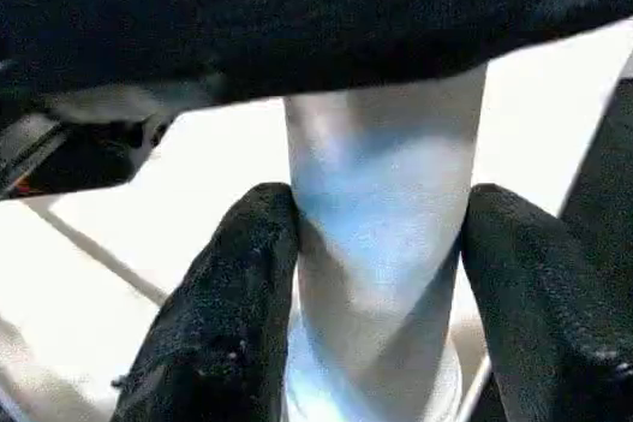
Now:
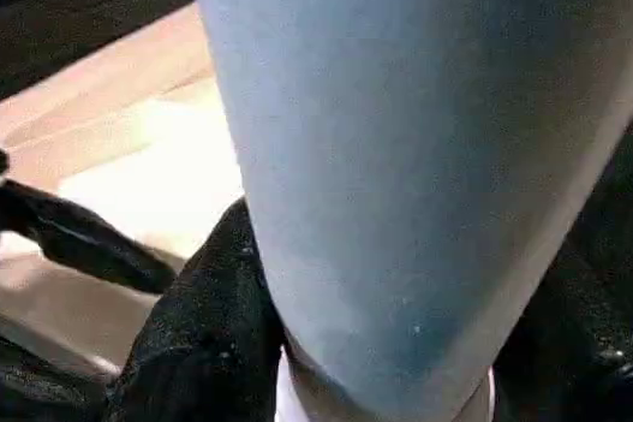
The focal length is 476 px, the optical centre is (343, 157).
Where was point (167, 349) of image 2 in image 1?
on the gripper
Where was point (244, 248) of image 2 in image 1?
on the gripper
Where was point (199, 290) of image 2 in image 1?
on the gripper
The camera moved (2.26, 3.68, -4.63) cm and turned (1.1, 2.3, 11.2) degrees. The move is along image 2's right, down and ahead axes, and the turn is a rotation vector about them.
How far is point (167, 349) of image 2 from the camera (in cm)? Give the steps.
Match in image 1: it moves with the camera, so can't triangulate
Estimated depth ≈ 6.5 cm
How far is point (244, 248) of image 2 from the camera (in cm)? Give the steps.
Match in image 1: it moves with the camera, so can't triangulate
Estimated depth ≈ 8.5 cm
